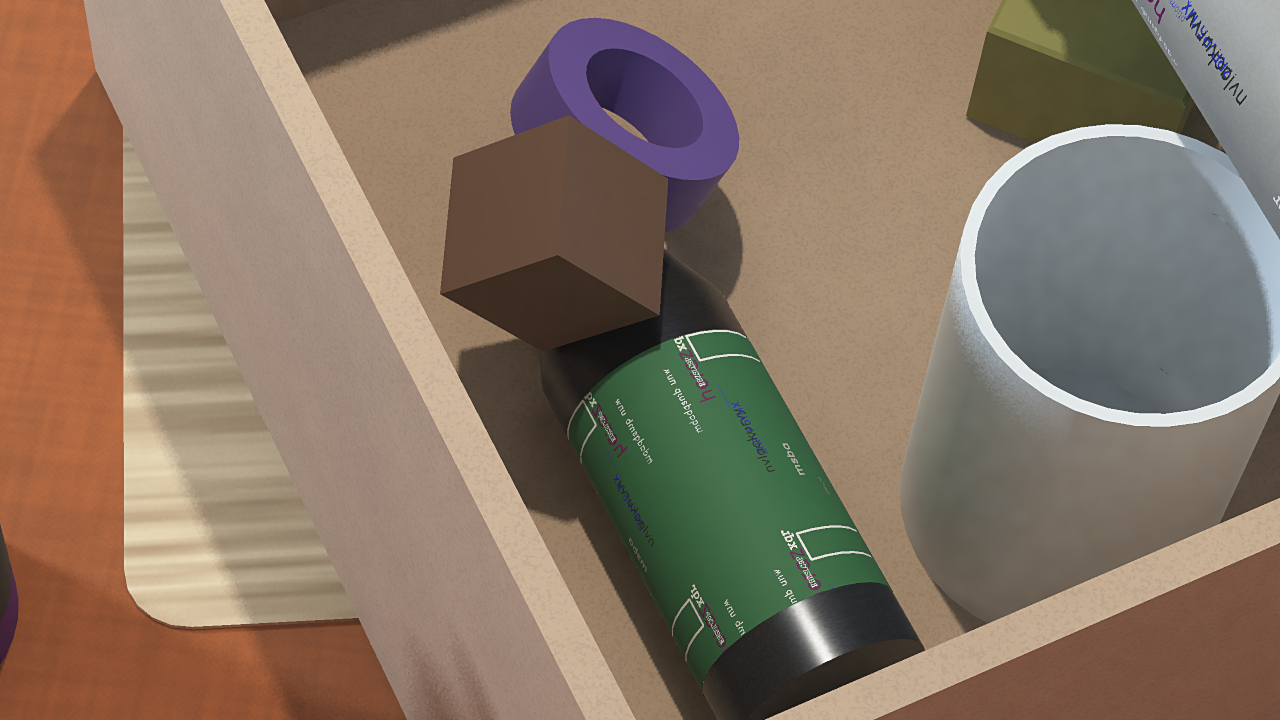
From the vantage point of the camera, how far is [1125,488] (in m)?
0.667

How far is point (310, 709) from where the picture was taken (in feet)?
2.363

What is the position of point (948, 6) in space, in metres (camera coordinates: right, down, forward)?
(0.081, -0.093, 0.824)

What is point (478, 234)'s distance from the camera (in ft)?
2.297

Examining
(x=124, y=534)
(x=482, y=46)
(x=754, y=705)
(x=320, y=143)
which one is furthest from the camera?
(x=482, y=46)

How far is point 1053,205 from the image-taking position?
2.294 ft

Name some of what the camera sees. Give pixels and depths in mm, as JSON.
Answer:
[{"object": "bottle", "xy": [724, 506], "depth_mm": 694}, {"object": "mug", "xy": [1109, 321], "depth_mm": 744}]

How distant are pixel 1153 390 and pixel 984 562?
0.240 feet

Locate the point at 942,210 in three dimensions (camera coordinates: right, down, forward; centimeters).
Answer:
(7.6, -3.8, 79.2)

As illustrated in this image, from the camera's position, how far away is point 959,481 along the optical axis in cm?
69.8

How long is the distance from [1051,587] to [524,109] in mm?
166

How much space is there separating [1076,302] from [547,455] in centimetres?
13.0

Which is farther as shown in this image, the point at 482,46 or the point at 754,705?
the point at 482,46

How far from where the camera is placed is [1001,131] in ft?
2.642

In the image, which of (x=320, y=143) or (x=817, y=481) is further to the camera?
(x=817, y=481)

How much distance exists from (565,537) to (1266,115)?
19.9 cm

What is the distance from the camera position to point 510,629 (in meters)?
0.569

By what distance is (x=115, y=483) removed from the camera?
0.747m
